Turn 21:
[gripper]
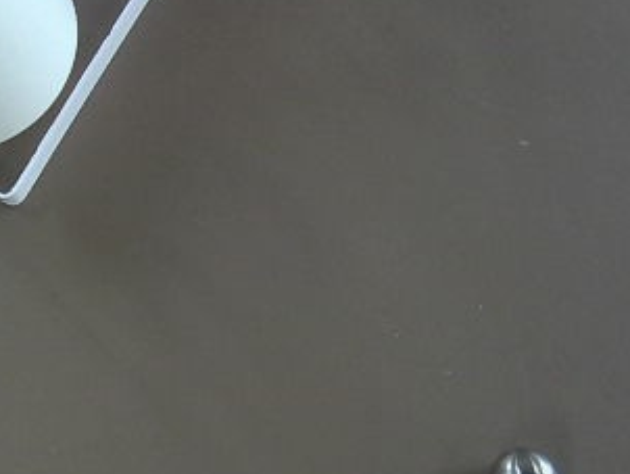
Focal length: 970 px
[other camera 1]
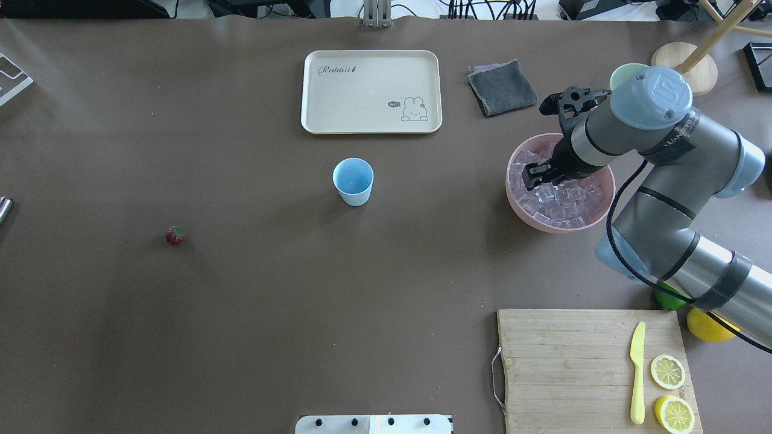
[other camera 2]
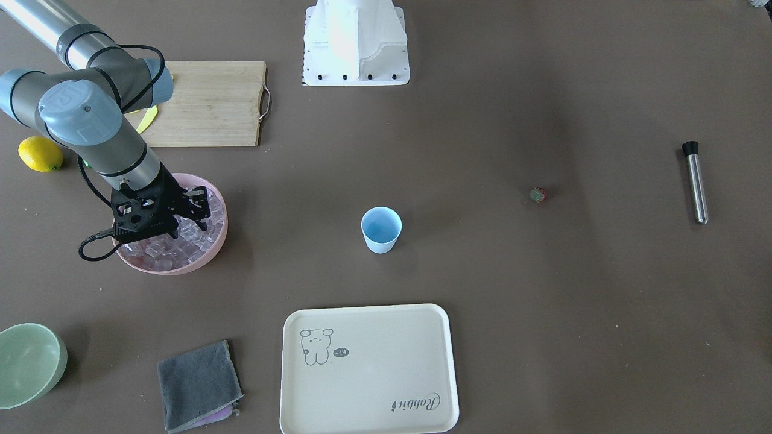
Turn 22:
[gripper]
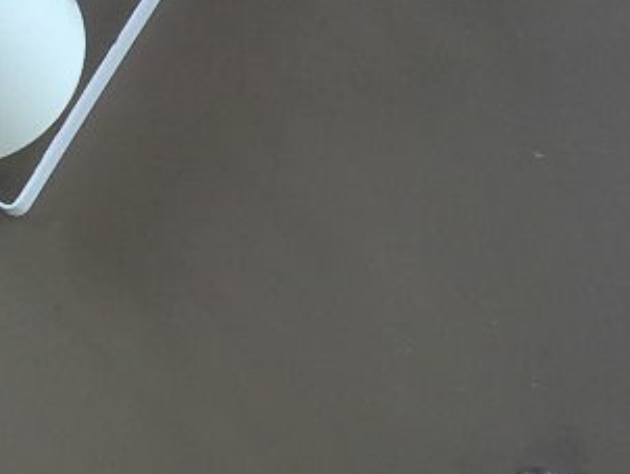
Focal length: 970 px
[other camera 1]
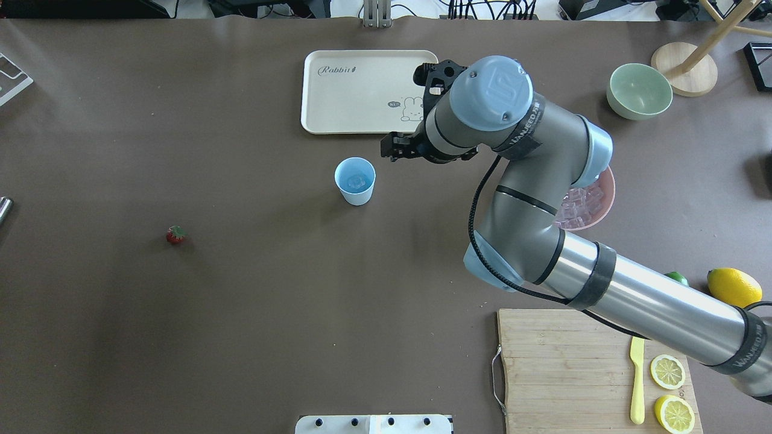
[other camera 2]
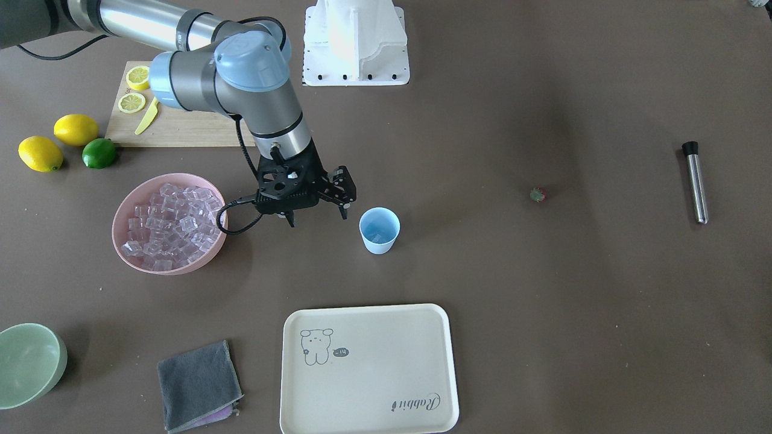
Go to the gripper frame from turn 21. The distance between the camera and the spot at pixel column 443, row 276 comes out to 38 centimeters.
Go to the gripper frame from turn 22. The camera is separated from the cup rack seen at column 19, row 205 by 37 centimeters.
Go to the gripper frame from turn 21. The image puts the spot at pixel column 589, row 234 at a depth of 39 centimeters.
